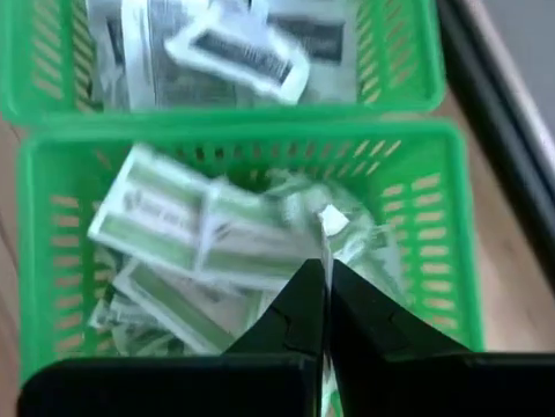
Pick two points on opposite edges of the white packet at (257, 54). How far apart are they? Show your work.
Actual size ≈ 5.0 cm
Edges: (186, 28), (308, 74)
Size in pixels = √((308 - 186)² + (74 - 28)²) = 130 px
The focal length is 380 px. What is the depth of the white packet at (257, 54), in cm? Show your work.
Distance = focal length × actual size / size in pixels = 380 × 5.0 / 130 = 14.6 cm
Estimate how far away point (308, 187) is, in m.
0.142
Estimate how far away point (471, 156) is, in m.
0.203
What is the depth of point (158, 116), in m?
0.123
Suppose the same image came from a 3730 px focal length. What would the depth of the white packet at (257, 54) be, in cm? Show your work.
Distance = focal length × actual size / size in pixels = 3730 × 5.0 / 130 = 143.5 cm
